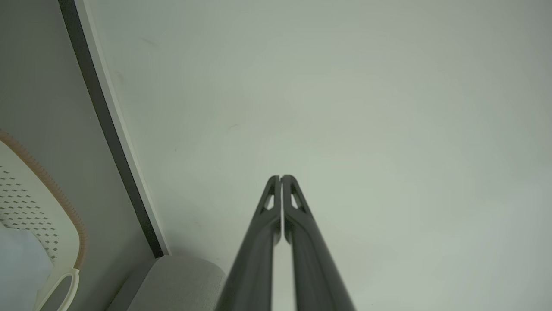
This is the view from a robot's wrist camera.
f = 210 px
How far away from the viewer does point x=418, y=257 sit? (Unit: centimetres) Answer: 79.4
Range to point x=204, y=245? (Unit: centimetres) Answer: 80.6
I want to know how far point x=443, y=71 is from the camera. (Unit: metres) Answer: 0.492
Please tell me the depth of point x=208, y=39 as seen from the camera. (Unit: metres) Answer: 0.474
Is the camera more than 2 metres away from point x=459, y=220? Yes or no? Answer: no
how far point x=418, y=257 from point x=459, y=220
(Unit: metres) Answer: 0.211
